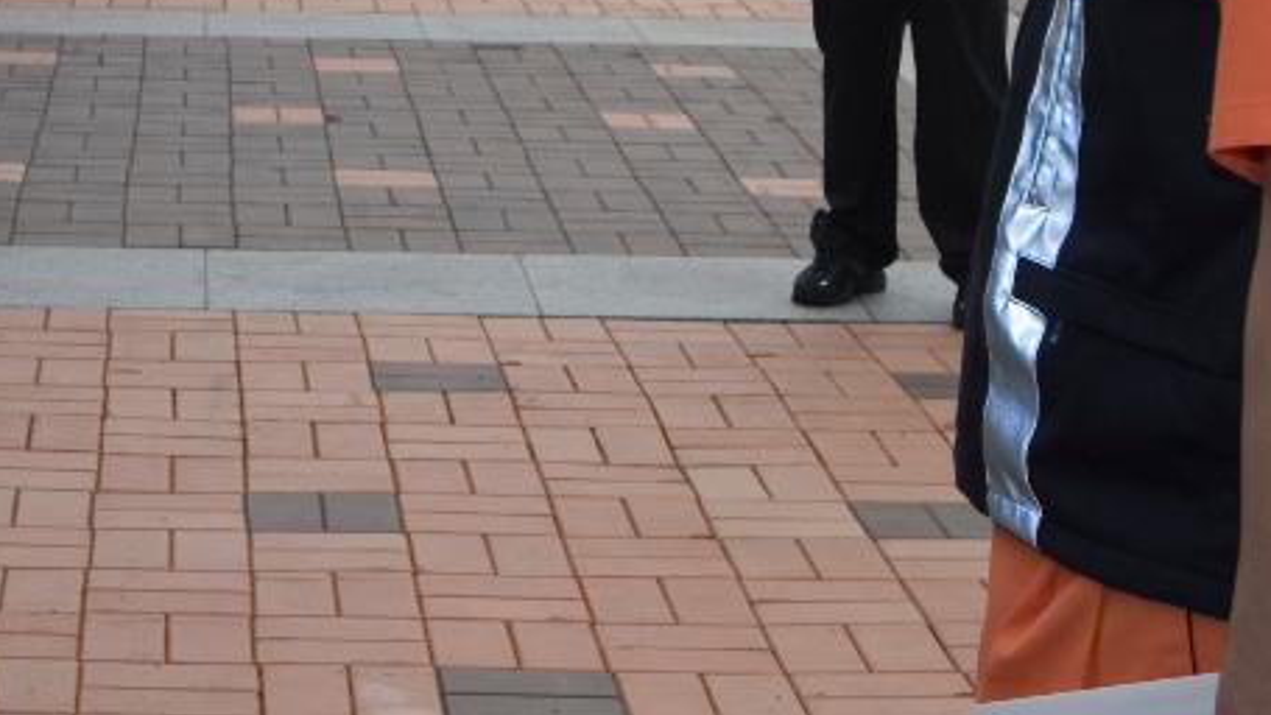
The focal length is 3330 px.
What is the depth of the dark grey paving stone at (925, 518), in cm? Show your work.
Edges: (855, 521), (979, 521)
Actual size ≈ 21.4 cm
Size in the image = 979 - 855 = 124 px
Depth = focal length * actual size / size in the image = 3330 * 21.4 / 124 = 574.7 cm
